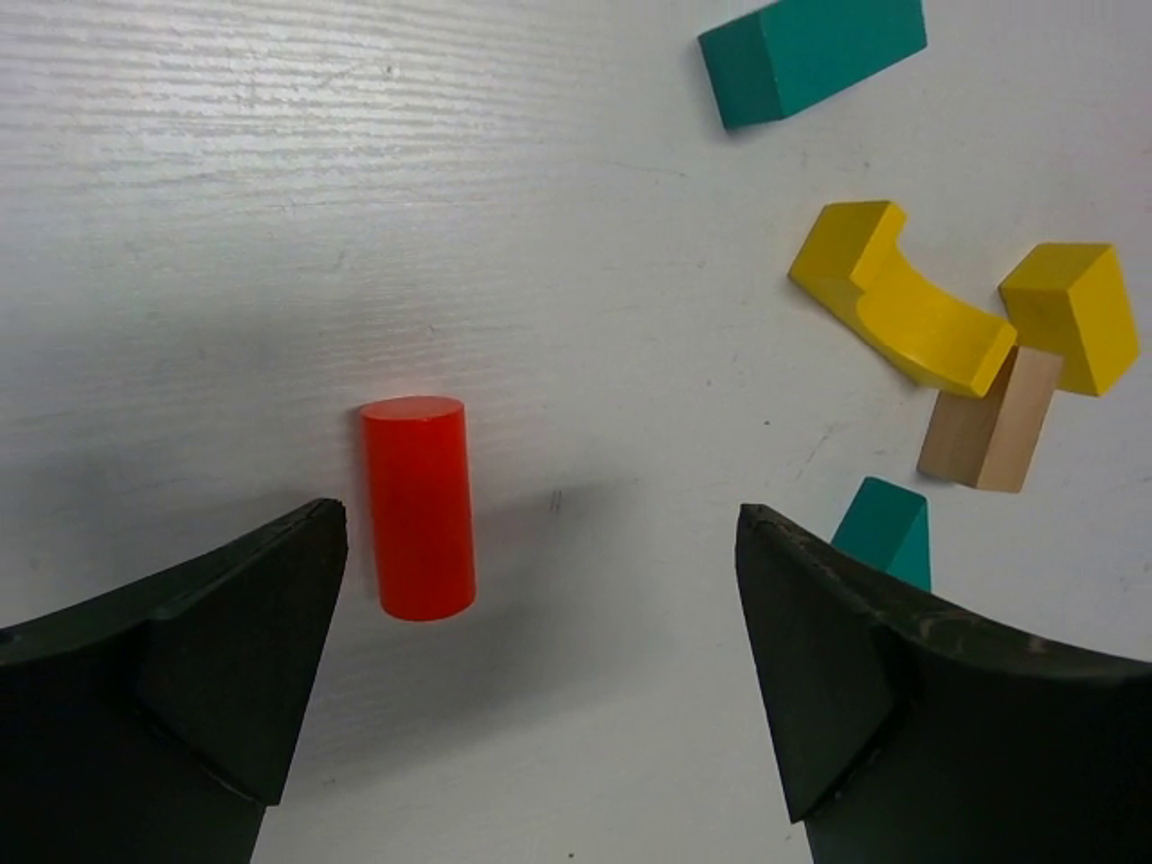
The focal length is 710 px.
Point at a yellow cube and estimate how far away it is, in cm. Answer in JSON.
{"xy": [1066, 297], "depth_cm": 23.4}
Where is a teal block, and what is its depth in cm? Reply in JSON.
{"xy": [882, 531], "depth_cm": 23.6}
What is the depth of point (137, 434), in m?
0.152
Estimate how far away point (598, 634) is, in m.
0.218
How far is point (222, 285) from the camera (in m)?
0.152
